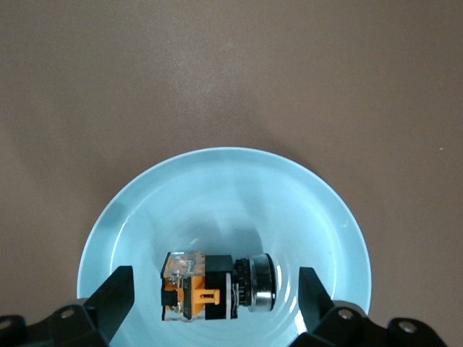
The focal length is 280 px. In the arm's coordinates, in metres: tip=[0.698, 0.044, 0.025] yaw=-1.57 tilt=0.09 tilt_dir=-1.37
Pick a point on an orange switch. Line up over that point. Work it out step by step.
Orange switch: pixel (218, 285)
Where the gripper would land: (216, 282)
Error right in the picture ≈ 0.001 m
Error up in the picture ≈ -0.001 m
Picture right, in the arm's axes = (cos(yaw), sin(yaw)) = (cos(-1.57), sin(-1.57)) = (0.001, -1.000)
Picture up, in the arm's axes = (-sin(yaw), cos(yaw)) = (1.000, 0.001)
Move = error right × picture right + error up × picture up = 0.001 × (0.001, -1.000) + (-0.001) × (1.000, 0.001) = (-0.001, -0.001) m
Goal = tip + move = (0.698, 0.044) + (-0.001, -0.001) = (0.697, 0.043) m
Length of the move = √((-0.001)² + (-0.001)²) = 0.001 m
Lined up before the move (within 0.02 m)? 0.001 < 0.02, so yes
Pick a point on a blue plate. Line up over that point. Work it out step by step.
Blue plate: pixel (304, 195)
Where the gripper would land: (216, 282)
Error right in the picture ≈ 0.060 m
Error up in the picture ≈ 0.047 m
Picture right, in the arm's axes = (cos(yaw), sin(yaw)) = (cos(-1.57), sin(-1.57)) = (0.001, -1.000)
Picture up, in the arm's axes = (-sin(yaw), cos(yaw)) = (1.000, 0.001)
Move = error right × picture right + error up × picture up = 0.060 × (0.001, -1.000) + 0.047 × (1.000, 0.001) = (0.047, -0.060) m
Goal = tip + move = (0.698, 0.044) + (0.047, -0.060) = (0.745, -0.016) m
Length of the move = √(0.047² + (-0.060)²) = 0.076 m
Lined up before the move (within 0.02 m)? 0.076 ≥ 0.02, so no
